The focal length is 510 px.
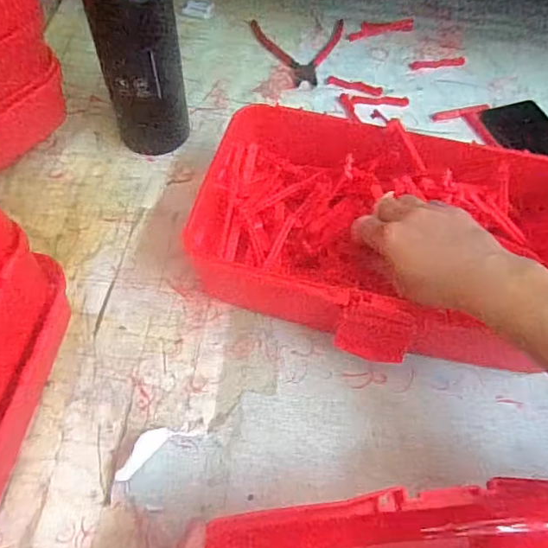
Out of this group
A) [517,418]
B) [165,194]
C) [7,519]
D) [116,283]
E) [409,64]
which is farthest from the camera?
[409,64]

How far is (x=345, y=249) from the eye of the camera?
0.46 m

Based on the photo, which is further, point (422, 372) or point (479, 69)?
point (479, 69)

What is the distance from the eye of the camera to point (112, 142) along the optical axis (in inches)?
23.11

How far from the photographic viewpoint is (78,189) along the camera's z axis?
0.55 metres

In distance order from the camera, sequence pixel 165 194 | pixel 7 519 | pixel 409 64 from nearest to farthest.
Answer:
pixel 7 519 < pixel 165 194 < pixel 409 64

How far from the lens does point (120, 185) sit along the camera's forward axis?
55.7 cm

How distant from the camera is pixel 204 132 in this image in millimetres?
610

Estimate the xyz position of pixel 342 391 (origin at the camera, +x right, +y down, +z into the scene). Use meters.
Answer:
(0.060, 0.103, 0.451)

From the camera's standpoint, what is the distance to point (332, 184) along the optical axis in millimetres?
501

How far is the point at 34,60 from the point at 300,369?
15.23 inches

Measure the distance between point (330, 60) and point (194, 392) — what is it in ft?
1.58

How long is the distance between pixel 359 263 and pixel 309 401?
0.13 metres

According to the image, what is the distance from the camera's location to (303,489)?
41.2 centimetres

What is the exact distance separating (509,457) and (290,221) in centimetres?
28.1

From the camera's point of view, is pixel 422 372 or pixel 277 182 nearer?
pixel 422 372

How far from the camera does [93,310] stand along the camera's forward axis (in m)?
0.48

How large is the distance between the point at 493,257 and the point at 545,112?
1.307 ft

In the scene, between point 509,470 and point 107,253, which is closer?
point 509,470

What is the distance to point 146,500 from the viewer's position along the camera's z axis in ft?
1.30

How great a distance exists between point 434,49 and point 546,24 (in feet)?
0.62

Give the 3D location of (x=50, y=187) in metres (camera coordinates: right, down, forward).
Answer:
(-0.245, -0.094, 0.553)

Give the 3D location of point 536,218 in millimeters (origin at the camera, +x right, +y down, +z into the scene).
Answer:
(248, -53, 484)
